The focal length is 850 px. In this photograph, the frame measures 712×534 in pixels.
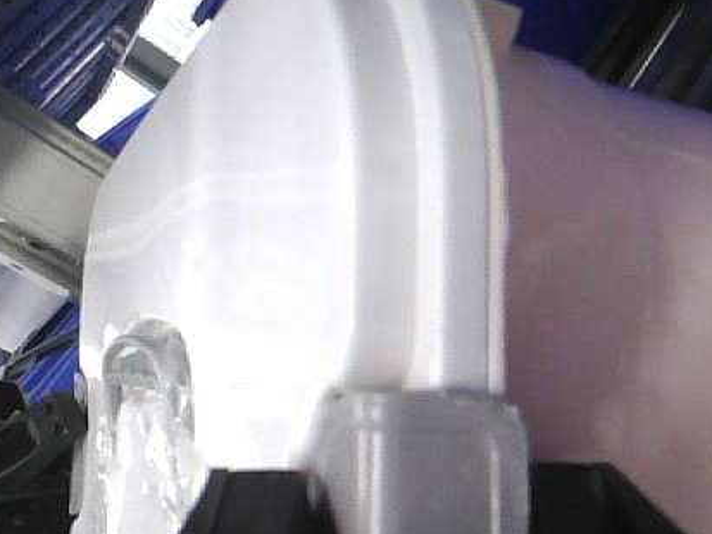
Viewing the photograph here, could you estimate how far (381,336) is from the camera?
11.0cm

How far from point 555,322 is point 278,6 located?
2.66 inches

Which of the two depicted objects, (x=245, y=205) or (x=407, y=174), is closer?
(x=407, y=174)

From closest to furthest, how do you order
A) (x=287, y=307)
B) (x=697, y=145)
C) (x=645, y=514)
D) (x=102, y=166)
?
(x=645, y=514) < (x=287, y=307) < (x=697, y=145) < (x=102, y=166)

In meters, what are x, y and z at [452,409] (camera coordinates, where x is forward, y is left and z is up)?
(0.097, -0.011, -0.016)

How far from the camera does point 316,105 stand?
0.124 metres

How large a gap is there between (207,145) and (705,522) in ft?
0.370

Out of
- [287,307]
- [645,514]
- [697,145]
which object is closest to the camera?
[645,514]

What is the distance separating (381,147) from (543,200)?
3.9 cm

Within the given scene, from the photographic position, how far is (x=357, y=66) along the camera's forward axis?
11.8cm

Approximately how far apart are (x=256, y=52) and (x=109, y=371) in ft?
0.319

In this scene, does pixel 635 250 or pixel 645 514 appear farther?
pixel 635 250

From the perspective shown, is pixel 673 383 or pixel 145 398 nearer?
pixel 673 383

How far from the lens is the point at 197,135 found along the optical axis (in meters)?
0.173

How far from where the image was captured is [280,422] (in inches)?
4.89

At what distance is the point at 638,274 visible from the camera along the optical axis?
5.68 inches

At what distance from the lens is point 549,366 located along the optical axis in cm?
13.6

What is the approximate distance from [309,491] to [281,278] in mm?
36

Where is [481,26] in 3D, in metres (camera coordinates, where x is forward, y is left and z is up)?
(0.120, -0.017, 0.033)

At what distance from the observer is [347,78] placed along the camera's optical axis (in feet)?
0.387

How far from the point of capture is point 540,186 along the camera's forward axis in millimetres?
142

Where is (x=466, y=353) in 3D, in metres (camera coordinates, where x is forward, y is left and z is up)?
(0.104, -0.014, -0.011)

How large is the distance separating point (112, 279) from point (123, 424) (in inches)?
1.58
